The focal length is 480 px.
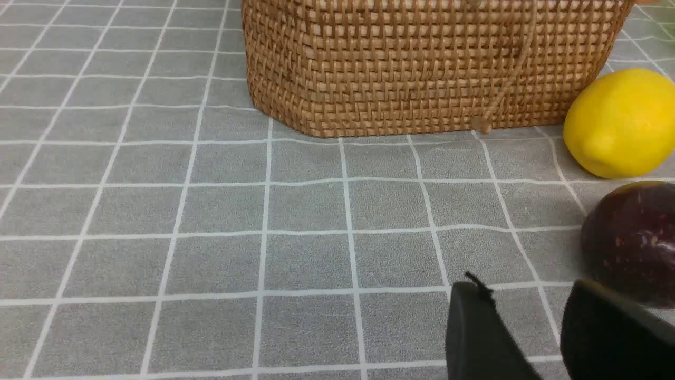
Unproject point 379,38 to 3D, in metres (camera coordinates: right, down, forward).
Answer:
(0.023, -0.092, 0.279)

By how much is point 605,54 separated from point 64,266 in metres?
0.345

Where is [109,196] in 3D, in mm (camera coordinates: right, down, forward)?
(-133, 0, 275)

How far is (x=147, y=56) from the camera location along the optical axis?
38.4 cm

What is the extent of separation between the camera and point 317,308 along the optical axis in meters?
0.232

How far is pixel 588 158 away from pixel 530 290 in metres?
0.101

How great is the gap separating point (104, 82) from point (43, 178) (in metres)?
0.104

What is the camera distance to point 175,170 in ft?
0.964

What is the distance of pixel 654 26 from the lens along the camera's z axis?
0.485 meters

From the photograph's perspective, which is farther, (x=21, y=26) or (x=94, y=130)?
(x=21, y=26)

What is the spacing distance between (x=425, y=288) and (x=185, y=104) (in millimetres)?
215

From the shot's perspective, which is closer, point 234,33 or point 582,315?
point 582,315

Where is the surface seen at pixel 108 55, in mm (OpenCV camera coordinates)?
(-185, -112, 382)

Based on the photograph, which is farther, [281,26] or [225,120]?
[225,120]

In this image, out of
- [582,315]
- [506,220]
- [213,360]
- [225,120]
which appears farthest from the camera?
[225,120]

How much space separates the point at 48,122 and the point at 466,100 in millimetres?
280

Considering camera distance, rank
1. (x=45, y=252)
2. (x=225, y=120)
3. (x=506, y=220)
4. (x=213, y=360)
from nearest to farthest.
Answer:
(x=213, y=360) < (x=45, y=252) < (x=506, y=220) < (x=225, y=120)

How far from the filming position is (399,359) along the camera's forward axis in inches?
8.55

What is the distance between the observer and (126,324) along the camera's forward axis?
0.220 meters

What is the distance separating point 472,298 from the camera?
0.102m

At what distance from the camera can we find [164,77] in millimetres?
364

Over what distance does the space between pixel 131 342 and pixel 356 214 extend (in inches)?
5.21

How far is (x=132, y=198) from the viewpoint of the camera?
27.6 cm
